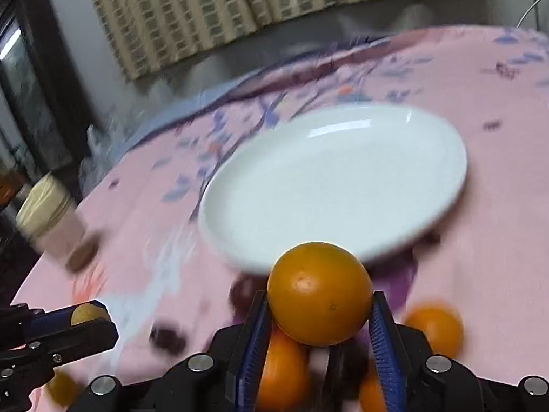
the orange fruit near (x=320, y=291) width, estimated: 1.4 in.
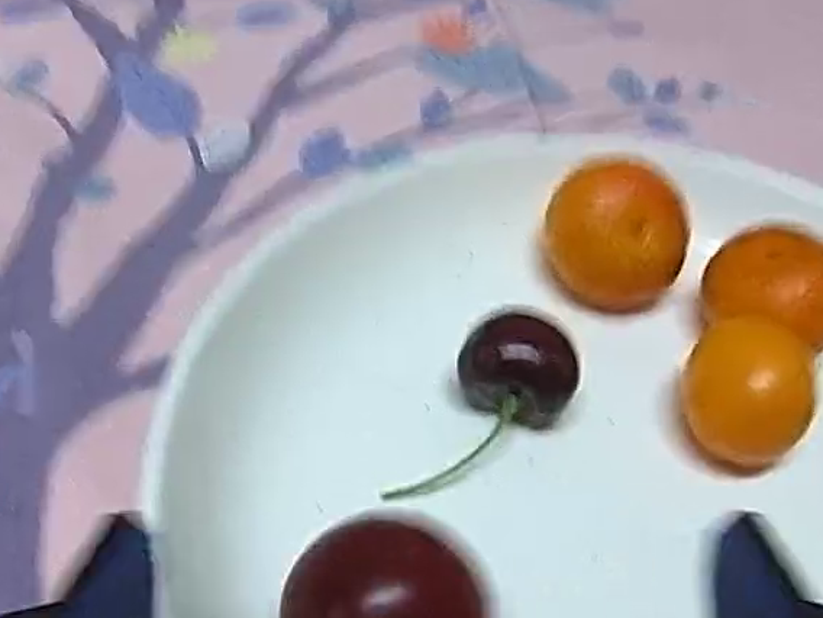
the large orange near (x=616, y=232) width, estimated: 1.7 in.
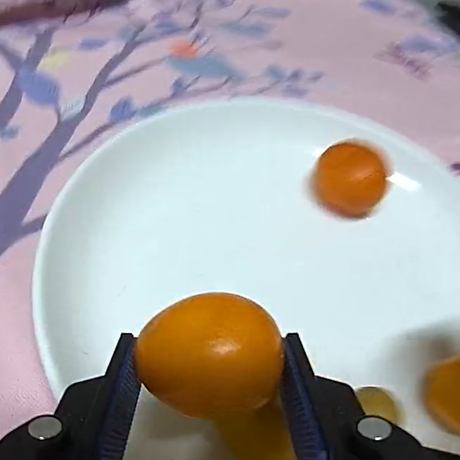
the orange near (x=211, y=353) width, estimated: 1.5 in.
